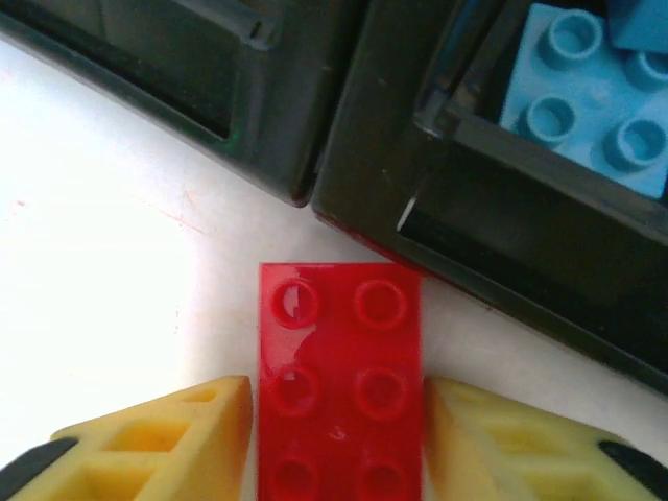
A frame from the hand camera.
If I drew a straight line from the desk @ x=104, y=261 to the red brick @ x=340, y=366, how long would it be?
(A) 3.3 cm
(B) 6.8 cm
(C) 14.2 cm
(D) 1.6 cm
B
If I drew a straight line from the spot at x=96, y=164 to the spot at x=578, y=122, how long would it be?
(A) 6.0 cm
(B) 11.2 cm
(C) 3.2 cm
B
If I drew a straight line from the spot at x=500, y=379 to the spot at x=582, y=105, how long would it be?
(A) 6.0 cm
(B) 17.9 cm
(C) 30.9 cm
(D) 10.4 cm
A
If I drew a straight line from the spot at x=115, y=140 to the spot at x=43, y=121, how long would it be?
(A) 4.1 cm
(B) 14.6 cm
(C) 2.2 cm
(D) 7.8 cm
C
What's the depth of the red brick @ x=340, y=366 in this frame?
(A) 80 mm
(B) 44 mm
A
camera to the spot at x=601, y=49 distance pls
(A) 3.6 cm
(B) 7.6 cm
B
